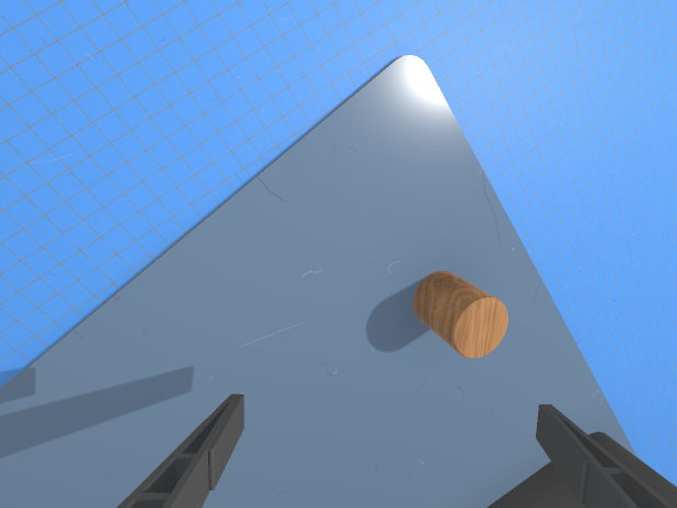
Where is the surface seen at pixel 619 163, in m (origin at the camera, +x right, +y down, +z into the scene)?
(0.177, -0.057, 0.262)

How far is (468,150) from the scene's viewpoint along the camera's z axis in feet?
0.72

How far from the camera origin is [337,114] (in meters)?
0.19

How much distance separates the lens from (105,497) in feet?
0.68

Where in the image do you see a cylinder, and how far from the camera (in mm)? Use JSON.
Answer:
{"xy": [461, 314], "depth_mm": 198}

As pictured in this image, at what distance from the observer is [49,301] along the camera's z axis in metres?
0.18

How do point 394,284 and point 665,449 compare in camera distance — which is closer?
point 394,284

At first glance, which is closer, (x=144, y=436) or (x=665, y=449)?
(x=144, y=436)

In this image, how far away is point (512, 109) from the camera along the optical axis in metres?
0.22

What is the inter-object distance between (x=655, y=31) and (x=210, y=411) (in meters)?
0.32

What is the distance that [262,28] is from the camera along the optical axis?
0.17 meters

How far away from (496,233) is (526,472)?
0.651 ft

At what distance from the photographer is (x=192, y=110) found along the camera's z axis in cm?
17.3

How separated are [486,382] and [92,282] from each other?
0.23 metres

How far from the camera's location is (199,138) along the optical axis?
0.18m

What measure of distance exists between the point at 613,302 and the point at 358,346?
0.20 metres

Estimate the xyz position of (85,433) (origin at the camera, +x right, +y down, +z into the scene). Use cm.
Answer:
(-11.0, 7.8, 19.5)
